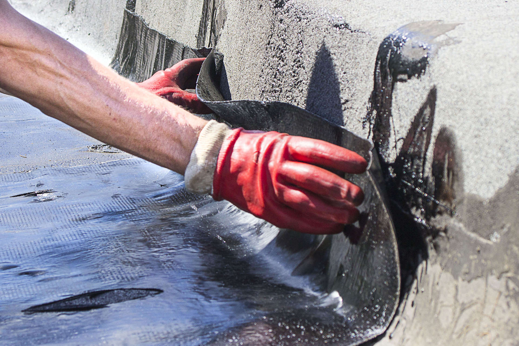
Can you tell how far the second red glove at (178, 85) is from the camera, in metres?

1.185 metres

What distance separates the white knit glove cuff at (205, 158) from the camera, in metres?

0.751 metres

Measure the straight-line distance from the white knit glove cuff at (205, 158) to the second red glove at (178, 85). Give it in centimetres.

46.7 centimetres

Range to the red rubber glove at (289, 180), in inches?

27.5 inches

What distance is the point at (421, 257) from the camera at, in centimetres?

66.1 centimetres

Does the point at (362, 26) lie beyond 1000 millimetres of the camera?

no

